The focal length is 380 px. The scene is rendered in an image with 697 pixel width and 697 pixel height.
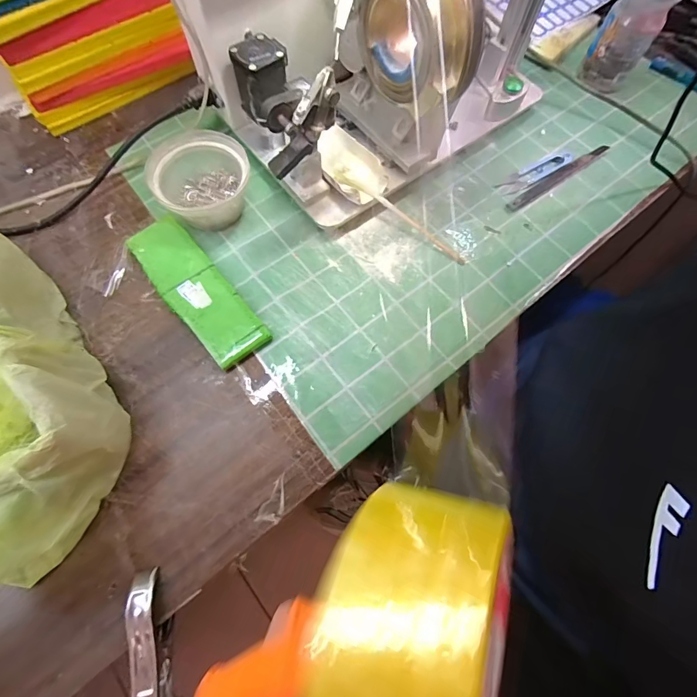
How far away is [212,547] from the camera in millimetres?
311

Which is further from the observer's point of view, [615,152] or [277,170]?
[615,152]

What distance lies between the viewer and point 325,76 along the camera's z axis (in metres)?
0.298

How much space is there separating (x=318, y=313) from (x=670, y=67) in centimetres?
59.5

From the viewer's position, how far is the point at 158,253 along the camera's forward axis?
393mm

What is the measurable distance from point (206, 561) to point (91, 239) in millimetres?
348

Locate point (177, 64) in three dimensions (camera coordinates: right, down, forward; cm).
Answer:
(-21.4, -35.5, 47.9)

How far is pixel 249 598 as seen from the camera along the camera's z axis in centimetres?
88.4

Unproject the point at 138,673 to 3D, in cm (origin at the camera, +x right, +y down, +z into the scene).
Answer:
(-15.2, 23.5, 27.8)

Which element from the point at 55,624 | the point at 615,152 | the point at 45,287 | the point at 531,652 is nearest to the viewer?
the point at 55,624

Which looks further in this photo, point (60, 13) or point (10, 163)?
point (10, 163)

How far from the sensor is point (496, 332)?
38.6cm

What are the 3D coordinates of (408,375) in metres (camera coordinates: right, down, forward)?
(0.057, 0.026, 0.366)

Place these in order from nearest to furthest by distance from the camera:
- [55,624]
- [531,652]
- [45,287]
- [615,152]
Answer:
1. [55,624]
2. [45,287]
3. [531,652]
4. [615,152]

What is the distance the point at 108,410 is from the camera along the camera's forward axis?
1.018ft

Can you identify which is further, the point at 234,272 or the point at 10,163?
the point at 10,163

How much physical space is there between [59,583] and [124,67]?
0.543 metres

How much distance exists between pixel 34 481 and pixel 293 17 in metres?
0.466

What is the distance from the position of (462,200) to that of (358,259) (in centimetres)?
14.7

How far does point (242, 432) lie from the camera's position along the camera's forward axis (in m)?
0.346

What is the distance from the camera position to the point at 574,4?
54.5 cm

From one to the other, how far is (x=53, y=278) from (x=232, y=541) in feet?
1.051

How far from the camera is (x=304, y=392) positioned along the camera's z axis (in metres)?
0.358
